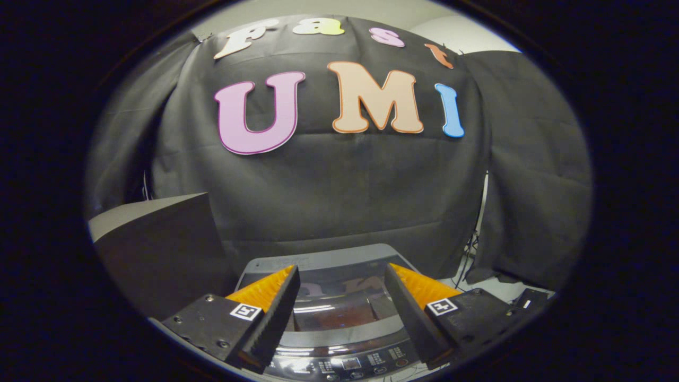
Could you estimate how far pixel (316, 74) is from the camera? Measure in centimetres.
40 cm.
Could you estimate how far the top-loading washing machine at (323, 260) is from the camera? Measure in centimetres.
37 cm.
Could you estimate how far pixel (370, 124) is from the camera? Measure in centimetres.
48 cm.
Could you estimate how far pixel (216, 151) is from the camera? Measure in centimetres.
42 cm.
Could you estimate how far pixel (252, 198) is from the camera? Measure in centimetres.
48 cm.
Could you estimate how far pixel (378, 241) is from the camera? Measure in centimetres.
60 cm.
